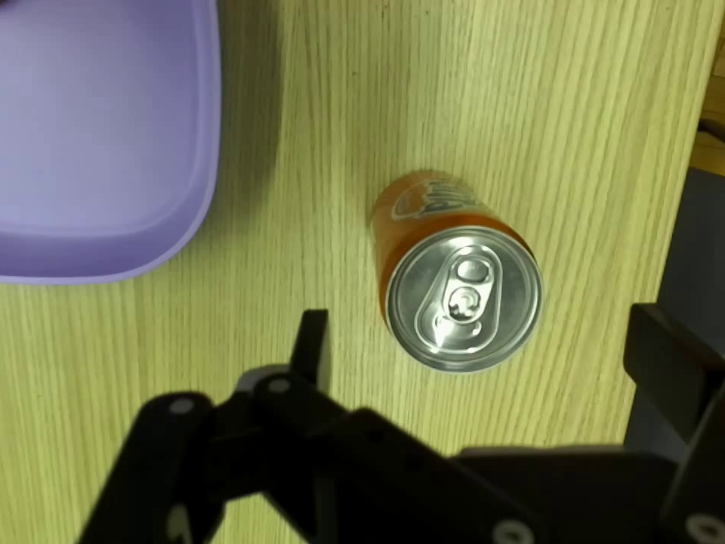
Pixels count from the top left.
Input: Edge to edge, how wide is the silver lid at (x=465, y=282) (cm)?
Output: 5.2
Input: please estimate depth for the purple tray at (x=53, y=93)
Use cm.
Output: 25.3
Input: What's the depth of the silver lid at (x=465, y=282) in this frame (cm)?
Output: 18.0
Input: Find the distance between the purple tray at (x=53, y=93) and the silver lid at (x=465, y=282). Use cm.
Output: 20.8
